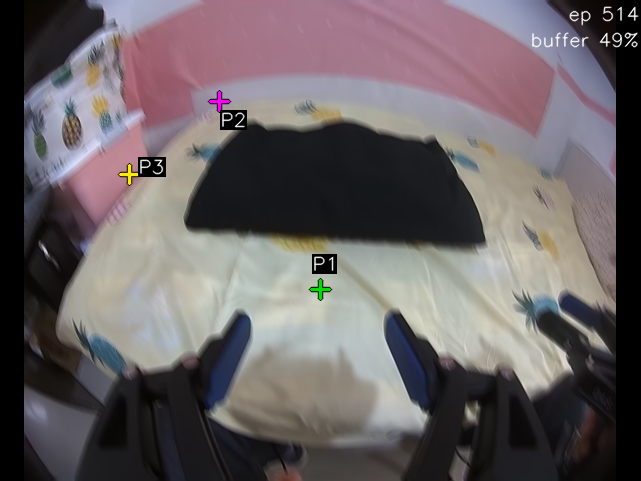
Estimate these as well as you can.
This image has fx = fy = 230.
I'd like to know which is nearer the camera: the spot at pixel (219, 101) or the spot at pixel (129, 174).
spot at pixel (129, 174)
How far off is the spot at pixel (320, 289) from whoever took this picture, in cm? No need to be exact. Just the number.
32
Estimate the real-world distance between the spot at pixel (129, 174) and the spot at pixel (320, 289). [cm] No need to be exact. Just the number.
68
